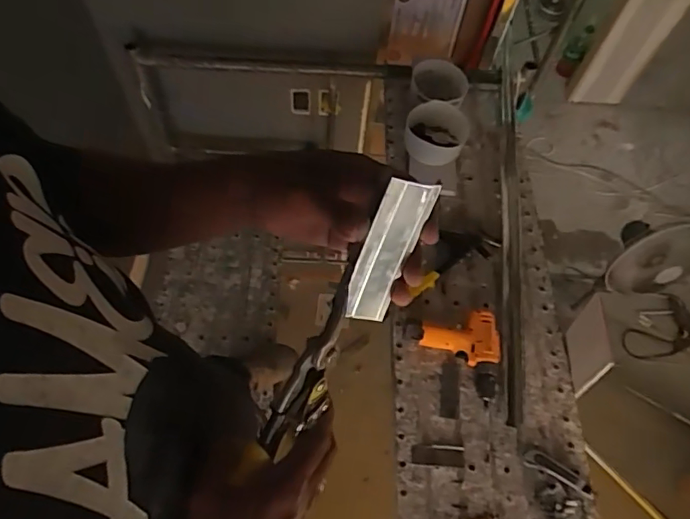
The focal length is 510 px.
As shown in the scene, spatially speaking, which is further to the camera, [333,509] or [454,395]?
[333,509]

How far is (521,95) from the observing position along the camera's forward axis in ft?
5.234

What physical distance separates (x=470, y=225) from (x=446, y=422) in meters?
0.499

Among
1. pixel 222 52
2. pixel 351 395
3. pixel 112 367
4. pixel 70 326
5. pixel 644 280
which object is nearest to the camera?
pixel 70 326

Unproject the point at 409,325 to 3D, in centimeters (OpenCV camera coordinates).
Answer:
(13.8, 14.3, 111.4)

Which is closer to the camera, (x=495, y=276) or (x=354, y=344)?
(x=495, y=276)

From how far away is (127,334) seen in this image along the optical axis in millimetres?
322

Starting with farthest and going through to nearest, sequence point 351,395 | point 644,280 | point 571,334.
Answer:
point 351,395, point 644,280, point 571,334

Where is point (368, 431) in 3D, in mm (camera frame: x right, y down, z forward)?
(123, 908, 2755)

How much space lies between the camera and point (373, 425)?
2767 mm

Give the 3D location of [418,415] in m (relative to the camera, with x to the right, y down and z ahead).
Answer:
(0.151, 0.321, 1.072)

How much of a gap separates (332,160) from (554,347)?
956mm

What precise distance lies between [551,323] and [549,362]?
97mm

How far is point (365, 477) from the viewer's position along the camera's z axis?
2616 millimetres

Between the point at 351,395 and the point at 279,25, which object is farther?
the point at 351,395

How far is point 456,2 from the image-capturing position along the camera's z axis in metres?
1.530

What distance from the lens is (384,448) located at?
8.859ft

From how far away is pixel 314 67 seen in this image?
1.576m

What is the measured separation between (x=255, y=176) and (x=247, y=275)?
1.325 metres

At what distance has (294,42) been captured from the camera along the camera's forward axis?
178.4 centimetres

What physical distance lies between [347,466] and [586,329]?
1.833 m

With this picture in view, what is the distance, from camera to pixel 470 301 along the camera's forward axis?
3.935ft

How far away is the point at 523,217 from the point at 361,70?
68.0 cm
